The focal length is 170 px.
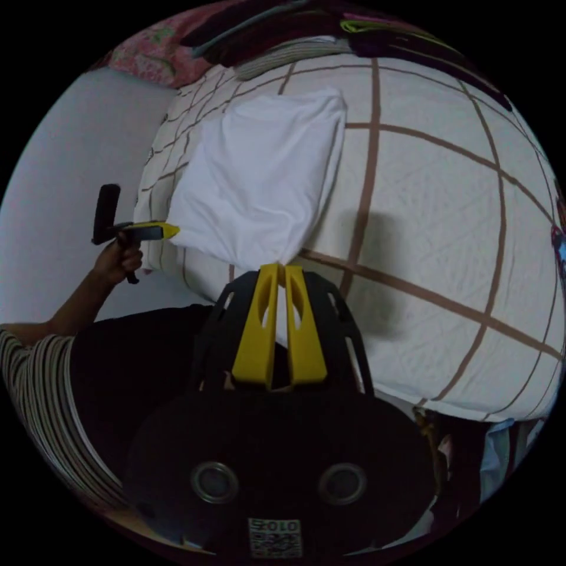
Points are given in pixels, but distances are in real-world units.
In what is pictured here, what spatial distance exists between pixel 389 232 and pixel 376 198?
5.6cm

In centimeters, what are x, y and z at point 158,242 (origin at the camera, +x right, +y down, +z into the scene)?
(-60.0, -22.3, 63.9)

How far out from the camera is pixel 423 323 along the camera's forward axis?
20.0 centimetres

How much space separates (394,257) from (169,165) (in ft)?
3.240

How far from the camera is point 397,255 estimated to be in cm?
21.3

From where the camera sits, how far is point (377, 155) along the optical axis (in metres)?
0.193

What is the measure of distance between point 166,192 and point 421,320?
0.975m

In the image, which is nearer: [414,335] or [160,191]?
[414,335]

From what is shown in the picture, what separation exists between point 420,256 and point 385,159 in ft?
0.540

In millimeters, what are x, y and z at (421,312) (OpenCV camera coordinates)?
(211, 36, 200)

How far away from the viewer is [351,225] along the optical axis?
0.241 m

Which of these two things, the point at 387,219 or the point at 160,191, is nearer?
the point at 387,219

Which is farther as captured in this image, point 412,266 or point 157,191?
point 157,191

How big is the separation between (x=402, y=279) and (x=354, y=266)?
78 millimetres

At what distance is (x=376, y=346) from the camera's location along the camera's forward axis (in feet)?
0.796

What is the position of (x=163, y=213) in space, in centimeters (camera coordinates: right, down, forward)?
(-56.2, -35.2, 59.7)

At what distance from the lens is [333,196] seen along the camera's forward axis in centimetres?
24.4

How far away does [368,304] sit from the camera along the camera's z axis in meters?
0.243

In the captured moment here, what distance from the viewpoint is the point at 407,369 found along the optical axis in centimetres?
21.6

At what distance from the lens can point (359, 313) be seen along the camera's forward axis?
252 mm

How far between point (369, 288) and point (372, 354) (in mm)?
113
